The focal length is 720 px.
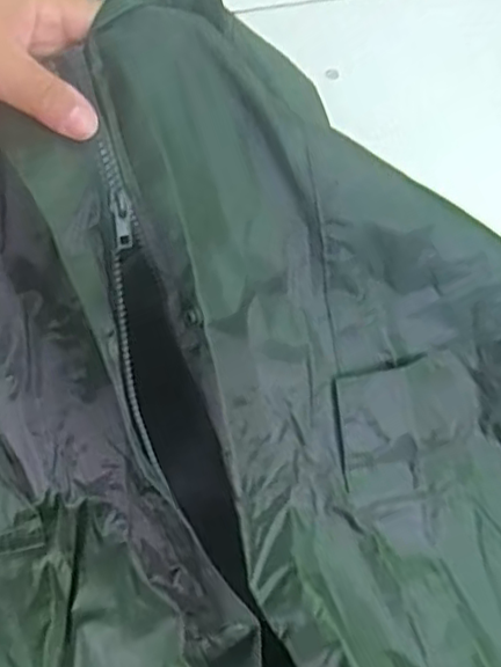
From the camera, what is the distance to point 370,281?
0.38 meters

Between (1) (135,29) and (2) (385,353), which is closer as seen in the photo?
(1) (135,29)

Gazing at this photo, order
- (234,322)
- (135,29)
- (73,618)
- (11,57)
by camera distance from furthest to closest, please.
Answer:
(73,618)
(234,322)
(135,29)
(11,57)

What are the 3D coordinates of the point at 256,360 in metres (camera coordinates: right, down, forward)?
(0.001, 0.012, 0.370)

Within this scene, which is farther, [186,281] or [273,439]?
[273,439]

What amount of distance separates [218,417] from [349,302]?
8.8cm

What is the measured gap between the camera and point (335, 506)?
1.347 feet

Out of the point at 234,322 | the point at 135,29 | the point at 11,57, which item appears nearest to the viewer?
the point at 11,57

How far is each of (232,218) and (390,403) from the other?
134 millimetres

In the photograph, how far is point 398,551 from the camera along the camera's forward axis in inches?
16.52

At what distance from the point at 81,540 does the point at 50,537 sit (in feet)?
0.06

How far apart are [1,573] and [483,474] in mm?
268

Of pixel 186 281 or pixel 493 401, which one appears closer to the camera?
pixel 186 281

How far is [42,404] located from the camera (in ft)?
1.29

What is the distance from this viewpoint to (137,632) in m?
0.40

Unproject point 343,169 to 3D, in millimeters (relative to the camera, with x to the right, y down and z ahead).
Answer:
(43, -79, 354)

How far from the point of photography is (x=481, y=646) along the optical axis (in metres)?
0.42

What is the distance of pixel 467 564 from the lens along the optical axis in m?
0.43

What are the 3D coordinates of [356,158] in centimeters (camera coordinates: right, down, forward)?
(4.9, -8.5, 35.5)

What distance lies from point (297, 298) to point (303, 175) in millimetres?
61

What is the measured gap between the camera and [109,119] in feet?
1.03

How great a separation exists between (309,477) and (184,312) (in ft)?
0.40

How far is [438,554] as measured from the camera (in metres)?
0.42
